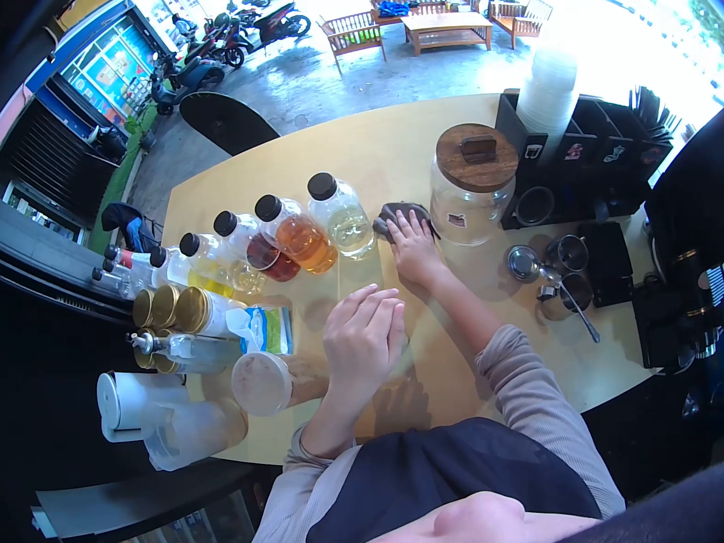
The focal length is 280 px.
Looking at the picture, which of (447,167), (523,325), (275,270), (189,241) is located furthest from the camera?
(275,270)

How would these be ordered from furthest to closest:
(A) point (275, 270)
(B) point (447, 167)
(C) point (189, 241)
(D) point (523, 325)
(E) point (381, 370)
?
(A) point (275, 270)
(D) point (523, 325)
(C) point (189, 241)
(B) point (447, 167)
(E) point (381, 370)

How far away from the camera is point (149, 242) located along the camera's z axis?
1905 millimetres

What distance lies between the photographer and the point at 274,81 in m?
3.184

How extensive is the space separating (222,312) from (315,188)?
0.986 feet

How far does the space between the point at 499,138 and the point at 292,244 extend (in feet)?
1.387

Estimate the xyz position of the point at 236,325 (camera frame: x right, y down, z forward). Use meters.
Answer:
(-0.245, 0.103, 0.498)

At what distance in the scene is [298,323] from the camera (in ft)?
1.859

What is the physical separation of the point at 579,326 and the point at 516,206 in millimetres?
271

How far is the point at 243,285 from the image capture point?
0.601 metres

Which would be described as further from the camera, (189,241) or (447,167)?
(189,241)

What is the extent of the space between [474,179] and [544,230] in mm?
295

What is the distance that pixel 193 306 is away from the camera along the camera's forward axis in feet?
1.444

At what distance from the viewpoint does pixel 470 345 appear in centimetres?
42.5

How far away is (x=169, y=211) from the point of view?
30.18 inches

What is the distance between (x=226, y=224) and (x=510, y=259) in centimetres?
52.4

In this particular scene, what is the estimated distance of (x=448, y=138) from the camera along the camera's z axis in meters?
0.380

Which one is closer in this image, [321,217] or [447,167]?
[447,167]

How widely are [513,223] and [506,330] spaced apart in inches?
9.03

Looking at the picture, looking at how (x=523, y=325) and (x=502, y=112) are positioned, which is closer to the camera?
(x=502, y=112)

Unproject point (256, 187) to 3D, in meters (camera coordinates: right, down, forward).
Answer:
(-0.289, -0.230, 0.707)

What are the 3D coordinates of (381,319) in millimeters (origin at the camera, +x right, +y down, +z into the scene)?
(19, 49, 285)

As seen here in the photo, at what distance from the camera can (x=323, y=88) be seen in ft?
9.049
